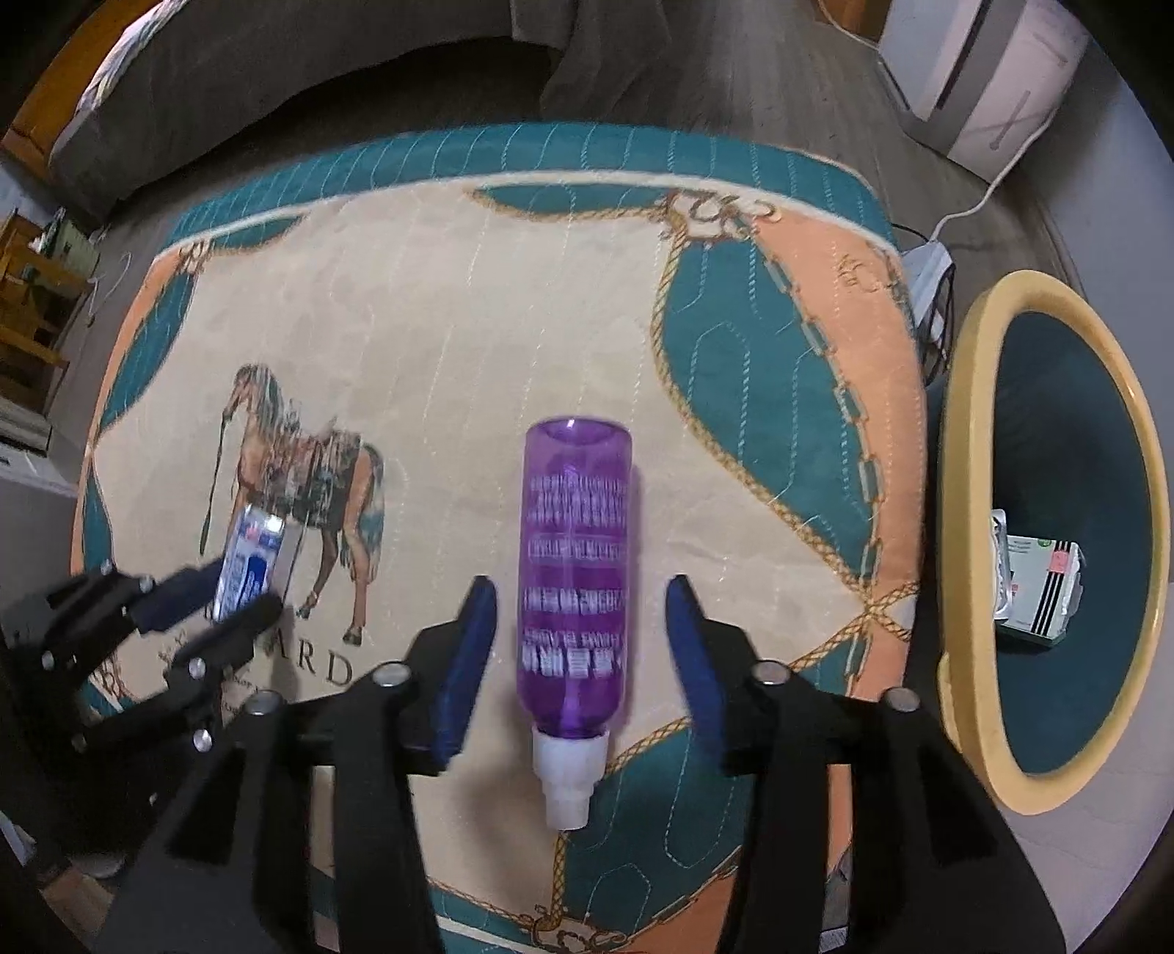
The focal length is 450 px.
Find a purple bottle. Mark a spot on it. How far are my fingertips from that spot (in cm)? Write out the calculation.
Where the fingertips would meet: pixel (584, 605), depth ~ 12.9 cm
Purple bottle: pixel (575, 580), depth ~ 11.3 cm
Ahead = object depth - fingertip depth = 11.3 - 12.9 = -1.6 cm
Right of the fingertips ~ -0.2 cm
Down from the fingertips ~ -1.1 cm
Total distance = sqrt(ahead**2 + right**2 + down**2) = sqrt((-1.6)**2 + (-0.2)**2 + (-1.1)**2) = 2.0 cm
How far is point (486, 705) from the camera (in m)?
0.137
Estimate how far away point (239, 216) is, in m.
0.194
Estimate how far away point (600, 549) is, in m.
0.116
